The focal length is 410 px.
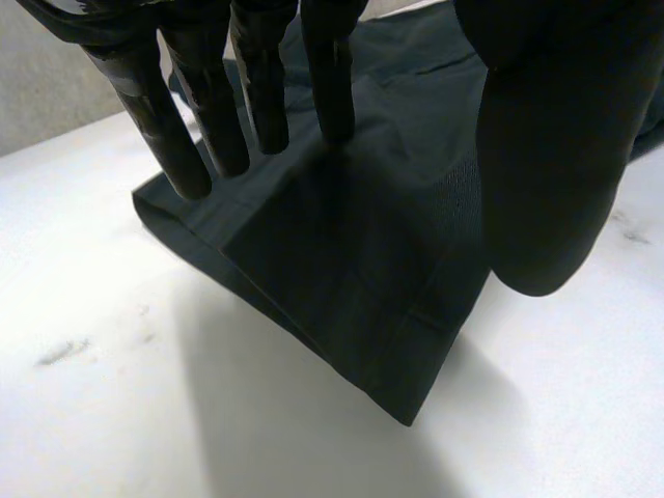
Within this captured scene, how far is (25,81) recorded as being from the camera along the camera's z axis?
0.599m

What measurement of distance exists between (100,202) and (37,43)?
12.25 inches

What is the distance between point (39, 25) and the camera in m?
0.577

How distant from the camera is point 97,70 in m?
0.627

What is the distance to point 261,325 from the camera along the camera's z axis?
31.7cm

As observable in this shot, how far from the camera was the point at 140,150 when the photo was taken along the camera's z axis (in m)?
0.548

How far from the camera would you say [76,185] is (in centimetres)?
51.2

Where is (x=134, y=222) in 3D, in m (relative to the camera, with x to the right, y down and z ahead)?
(-0.211, -0.032, 0.431)

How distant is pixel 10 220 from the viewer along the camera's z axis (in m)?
0.477

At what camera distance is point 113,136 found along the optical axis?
0.598 metres

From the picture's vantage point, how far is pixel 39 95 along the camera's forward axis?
615mm

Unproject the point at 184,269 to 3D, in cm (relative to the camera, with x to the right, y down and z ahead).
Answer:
(-13.5, 1.5, 36.8)

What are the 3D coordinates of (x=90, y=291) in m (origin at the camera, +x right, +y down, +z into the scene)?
(-0.221, 0.035, 0.370)
